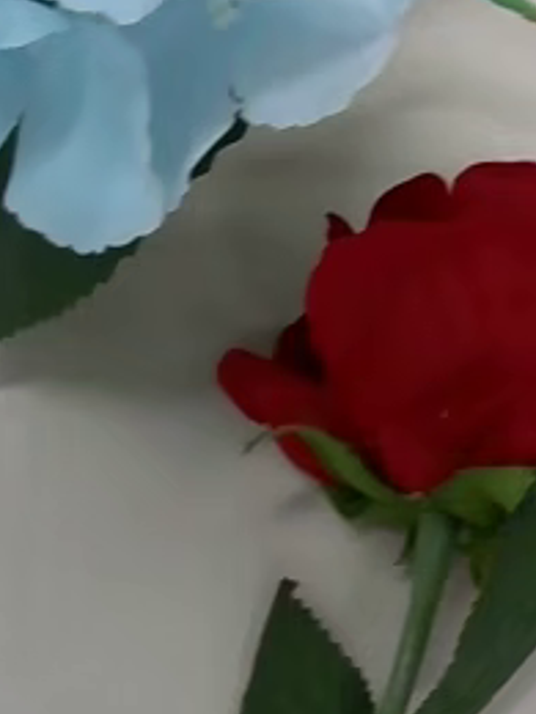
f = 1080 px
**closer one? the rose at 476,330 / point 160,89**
point 160,89

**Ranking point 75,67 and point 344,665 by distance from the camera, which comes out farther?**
point 344,665

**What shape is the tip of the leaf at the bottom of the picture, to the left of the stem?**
Pointed, like a triangle

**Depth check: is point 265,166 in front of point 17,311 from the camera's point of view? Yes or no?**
no

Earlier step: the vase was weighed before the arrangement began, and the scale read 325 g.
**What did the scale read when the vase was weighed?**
The scale read 325 g.

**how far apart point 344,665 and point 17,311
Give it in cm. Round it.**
10 cm

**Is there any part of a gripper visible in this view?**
No, none is visible

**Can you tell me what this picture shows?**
A red rose with a green stem and leaves lies on a pale surface, with light blue petals and a dark green leaf at the upper left.

